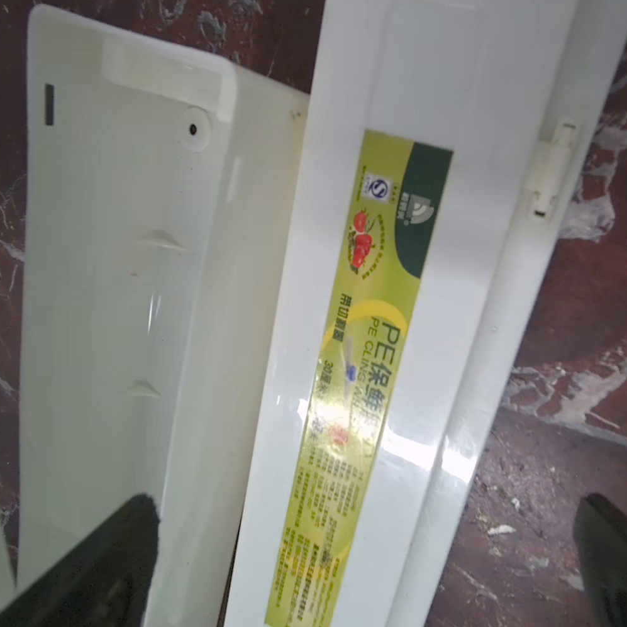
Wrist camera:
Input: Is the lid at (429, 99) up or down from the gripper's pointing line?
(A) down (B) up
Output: B
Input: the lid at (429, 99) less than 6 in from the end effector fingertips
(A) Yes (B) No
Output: A
